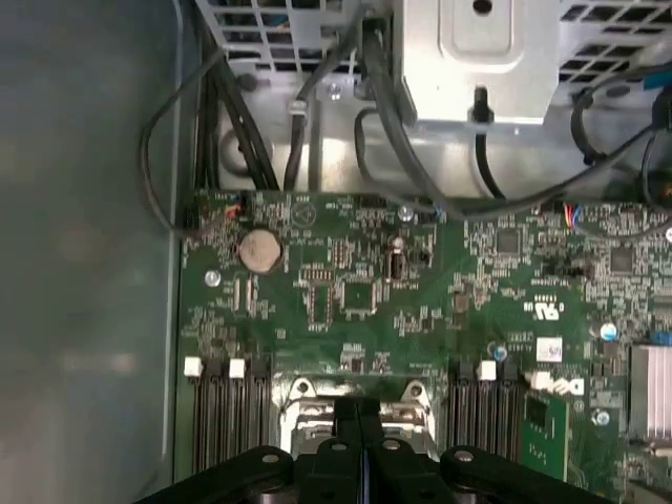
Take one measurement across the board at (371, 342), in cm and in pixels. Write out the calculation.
True span ≈ 22.4 cm
Edges: (179, 335), (628, 353)
Apparent span = √((628 − 179)² + (353 − 335)²) = 449 px
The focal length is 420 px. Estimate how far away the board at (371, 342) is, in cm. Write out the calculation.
Depth = focal length × true span ÷ apparent span = 420 × 22.4 ÷ 449 = 21.0 cm
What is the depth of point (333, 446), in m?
0.115
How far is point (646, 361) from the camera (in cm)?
19.7
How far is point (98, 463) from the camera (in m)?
0.142
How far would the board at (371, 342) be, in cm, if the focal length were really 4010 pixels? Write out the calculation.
Depth = focal length × true span ÷ apparent span = 4010 × 22.4 ÷ 449 = 200.1 cm
